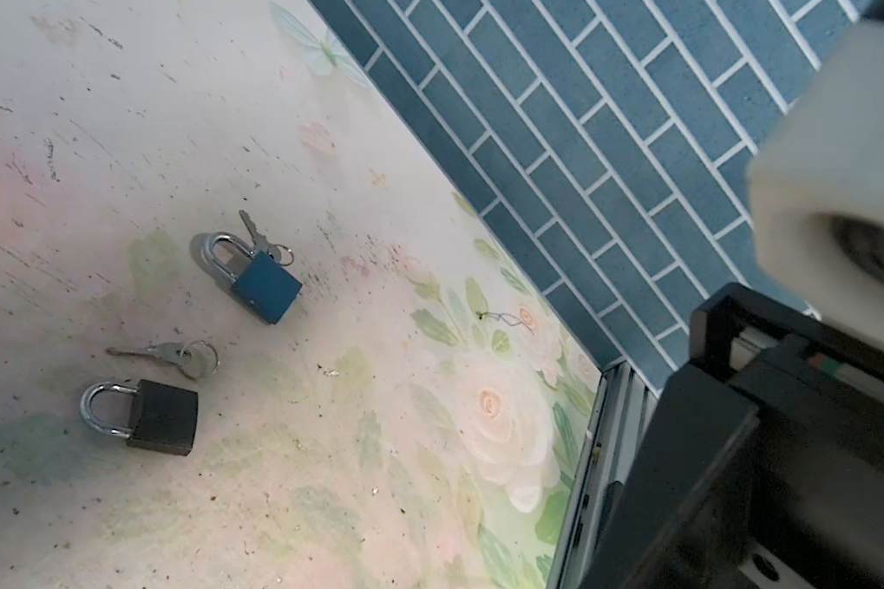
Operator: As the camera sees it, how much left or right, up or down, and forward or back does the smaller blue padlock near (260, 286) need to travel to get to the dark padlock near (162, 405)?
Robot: Left 2.0 cm, down 6.0 cm, back 8.2 cm.
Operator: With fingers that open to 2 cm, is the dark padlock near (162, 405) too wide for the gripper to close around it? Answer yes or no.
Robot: Yes.
